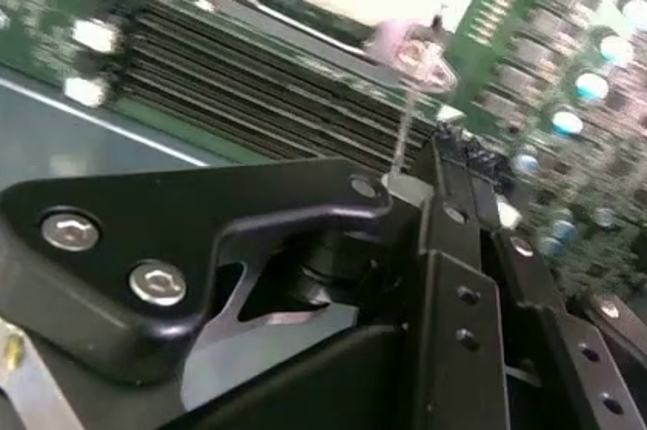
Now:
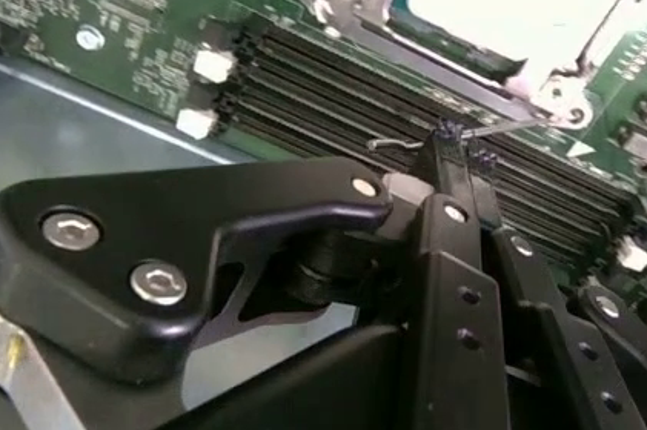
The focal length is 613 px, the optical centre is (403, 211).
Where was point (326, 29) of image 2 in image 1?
[201, 3]
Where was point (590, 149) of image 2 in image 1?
[458, 113]
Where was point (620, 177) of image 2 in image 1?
[490, 139]
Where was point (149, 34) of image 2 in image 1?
[45, 12]
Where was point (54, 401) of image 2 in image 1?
on the gripper
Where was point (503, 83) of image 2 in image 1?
[367, 50]
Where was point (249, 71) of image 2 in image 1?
[134, 43]
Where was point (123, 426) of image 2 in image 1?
on the gripper
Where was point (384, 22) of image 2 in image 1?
out of view
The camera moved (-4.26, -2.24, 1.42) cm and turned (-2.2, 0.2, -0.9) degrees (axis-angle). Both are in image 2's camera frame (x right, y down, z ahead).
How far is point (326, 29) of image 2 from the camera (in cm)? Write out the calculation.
Same point in image 1: (201, 3)
Lens distortion: small
Without the rotation = (201, 3) rotated by (2.2, -0.2, 0.9) degrees = (199, -27)
Disparity in x = 199 - 326 = -127 px
Pixels from centre = 199 - 403 = -204 px
Depth = (focal length * move right - pixels from centre * move ahead) / disparity = (613 * (-4.26) - (-204) * 1.42) / (-127) = (-2611.38 - (-289.68)) / (-127) = -2321.7 / (-127) = 18.3 cm
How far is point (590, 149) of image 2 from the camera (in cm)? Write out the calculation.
Same point in image 1: (458, 113)
Lens distortion: small
Without the rotation = (458, 113) rotated by (2.2, -0.2, 0.9) degrees = (458, 90)
Disparity in x = 458 - 590 = -132 px
Pixels from centre = 458 - 403 = 55 px
Depth = (focal length * move right - pixels from centre * move ahead) / disparity = (613 * (-4.26) - 55 * 1.42) / (-132) = (-2611.38 - 78.1) / (-132) = -2689.48 / (-132) = 20.4 cm
